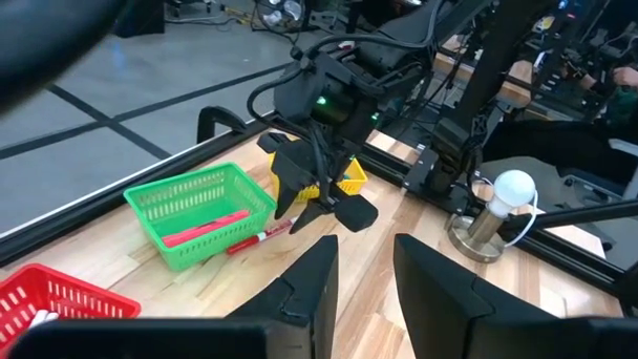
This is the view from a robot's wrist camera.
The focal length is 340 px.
1. Were the red basket located at x=38, y=289 exchanged with an item placed at the very middle of the picture, in which direction, left or right, would the item be carried?
Left
2. If the gripper moves right in the camera's view, relative to the red marker located at x=280, y=227 is it heading away from it or toward it?
Away from it
3. Should a rope on the red basket located at x=38, y=289 be pulled rightwards to centre it in the frame?
Yes
